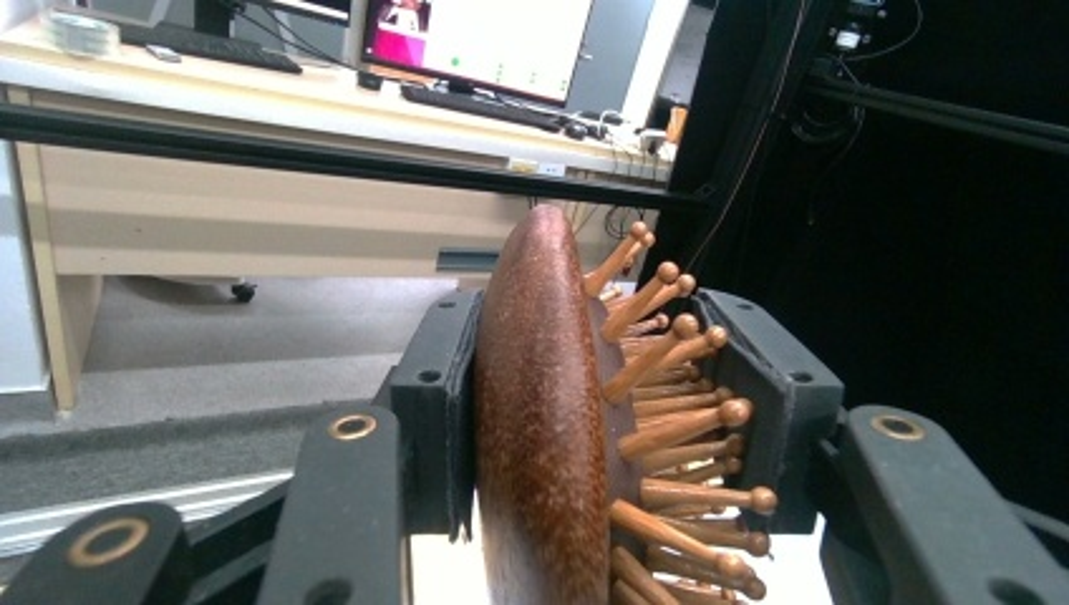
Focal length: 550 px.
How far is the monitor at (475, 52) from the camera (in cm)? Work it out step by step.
Real span ≈ 60.4 cm
Edge pixels: (364, 52), (578, 52)
Apparent span = 578 - 364 = 214 px
Depth = focal length · real span / apparent span = 550 · 60.4 / 214 = 155.2 cm
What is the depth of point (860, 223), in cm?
124.2
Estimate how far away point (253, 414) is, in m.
1.295
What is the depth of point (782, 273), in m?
1.414
